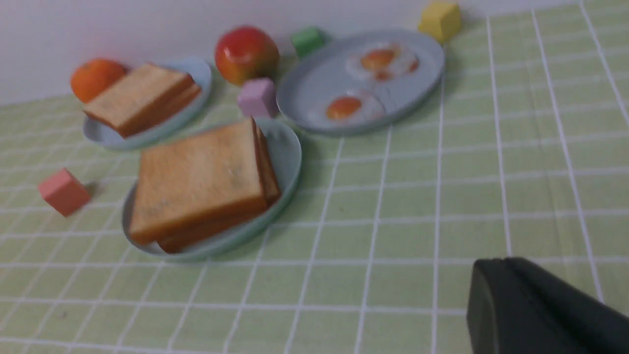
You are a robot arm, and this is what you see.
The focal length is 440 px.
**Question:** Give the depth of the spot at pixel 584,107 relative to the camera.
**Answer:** Seen from the camera, the spot at pixel 584,107 lies at a depth of 37.6 cm.

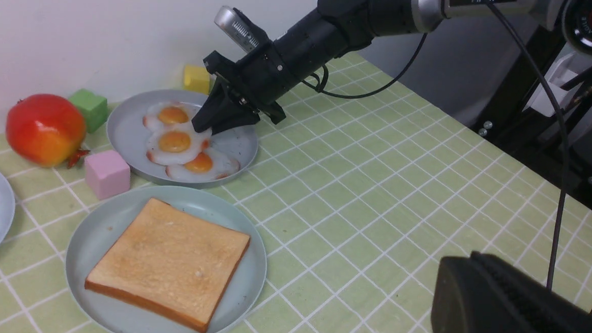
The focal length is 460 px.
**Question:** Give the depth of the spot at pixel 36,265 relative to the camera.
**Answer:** Seen from the camera, the spot at pixel 36,265 lies at a depth of 42.0 cm.

